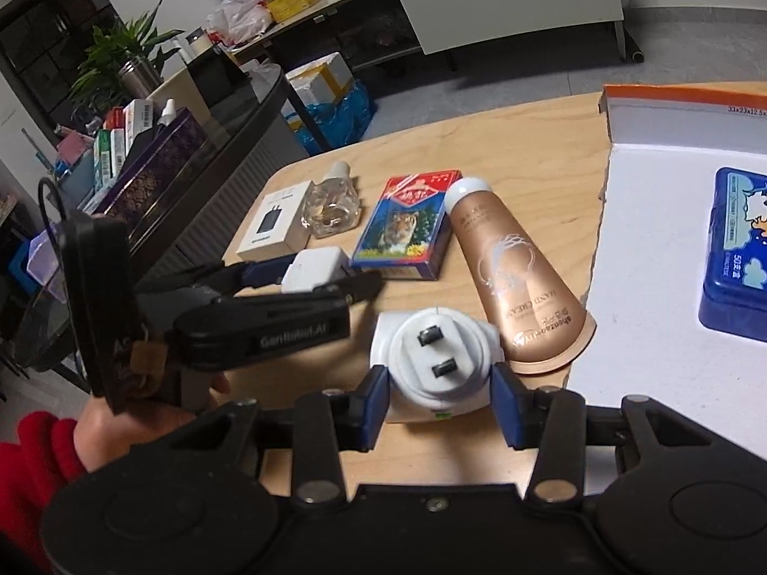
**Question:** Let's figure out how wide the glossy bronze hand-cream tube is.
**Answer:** 4.2 cm wide.

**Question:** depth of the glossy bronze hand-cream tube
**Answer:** I'd estimate 21.3 cm.

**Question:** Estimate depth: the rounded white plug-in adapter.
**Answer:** About 13.2 cm.

